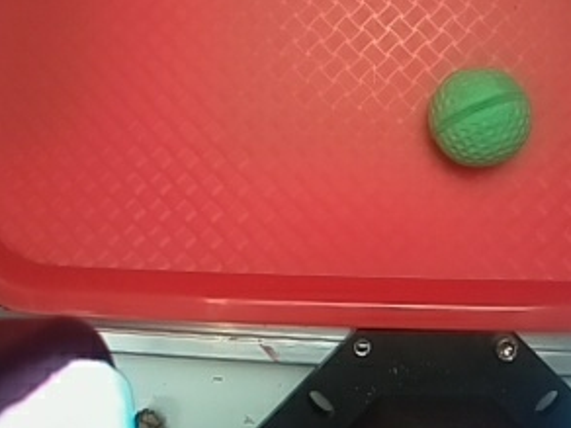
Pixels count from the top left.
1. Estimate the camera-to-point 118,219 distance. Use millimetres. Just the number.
300
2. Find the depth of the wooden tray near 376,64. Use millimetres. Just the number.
wooden tray not visible
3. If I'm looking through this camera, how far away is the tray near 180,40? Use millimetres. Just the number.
292
